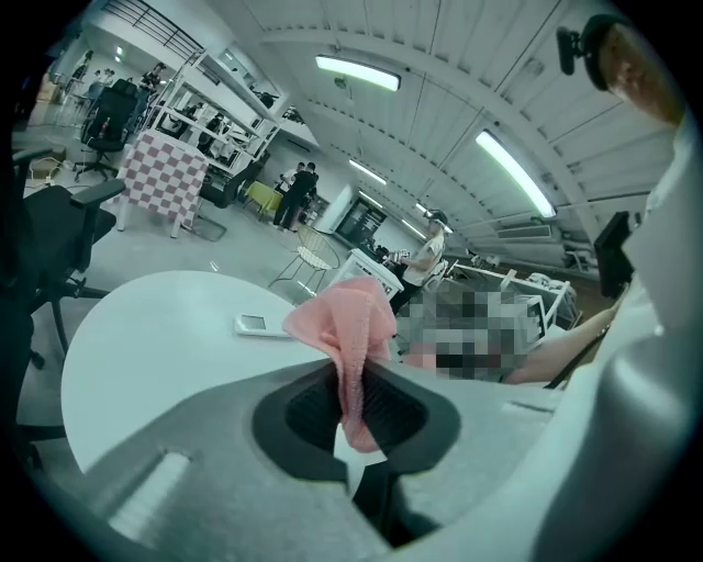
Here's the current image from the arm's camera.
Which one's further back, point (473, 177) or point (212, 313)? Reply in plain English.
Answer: Comparing point (212, 313) and point (473, 177), the more distant object is point (473, 177).
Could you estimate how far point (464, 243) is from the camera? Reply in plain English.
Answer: From the viewpoint of this photo, point (464, 243) is 4.17 m away.
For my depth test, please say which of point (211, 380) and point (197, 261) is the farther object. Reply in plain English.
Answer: As for point (211, 380) and point (197, 261), the farther away is point (197, 261).
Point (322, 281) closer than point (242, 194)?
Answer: Yes.
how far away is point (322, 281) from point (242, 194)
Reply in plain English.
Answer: The real-world distance between point (242, 194) and point (322, 281) is approximately 2.79 m.
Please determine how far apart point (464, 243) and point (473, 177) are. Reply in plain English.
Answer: The estimated distance from point (473, 177) to point (464, 243) is 2.38 m.
